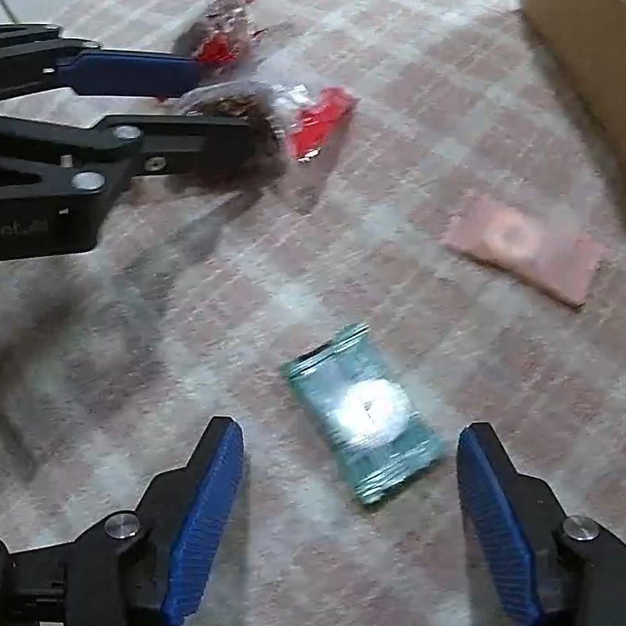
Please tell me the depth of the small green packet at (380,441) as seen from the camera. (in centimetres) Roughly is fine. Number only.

12

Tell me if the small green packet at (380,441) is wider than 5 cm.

nope

